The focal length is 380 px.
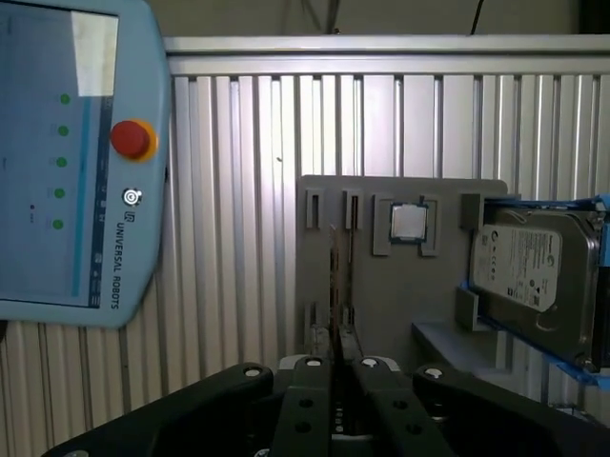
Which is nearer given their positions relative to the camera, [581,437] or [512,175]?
[581,437]

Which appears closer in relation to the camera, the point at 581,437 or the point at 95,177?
the point at 581,437

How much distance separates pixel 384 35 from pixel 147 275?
31.7 cm

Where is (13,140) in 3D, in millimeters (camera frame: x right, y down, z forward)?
(-258, -82, 329)

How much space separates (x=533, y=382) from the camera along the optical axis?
15.48 inches

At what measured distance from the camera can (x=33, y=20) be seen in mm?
319

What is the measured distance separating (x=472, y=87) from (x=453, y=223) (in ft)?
0.442

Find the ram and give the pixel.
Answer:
(335, 277)

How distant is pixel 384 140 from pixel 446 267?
13.9cm

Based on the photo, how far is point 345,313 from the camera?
0.355m

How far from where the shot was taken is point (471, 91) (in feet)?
1.201

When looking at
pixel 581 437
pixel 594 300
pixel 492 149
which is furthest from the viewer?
pixel 492 149

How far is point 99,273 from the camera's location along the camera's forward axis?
0.342 m

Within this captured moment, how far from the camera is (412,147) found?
14.54 inches

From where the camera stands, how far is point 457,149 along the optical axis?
1.216 ft

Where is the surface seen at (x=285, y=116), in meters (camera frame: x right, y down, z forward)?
(-0.020, -0.113, 0.364)

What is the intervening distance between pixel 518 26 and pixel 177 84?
1.151ft

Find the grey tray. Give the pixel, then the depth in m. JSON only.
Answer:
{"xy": [400, 305], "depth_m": 0.374}

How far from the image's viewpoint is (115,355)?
37.6cm
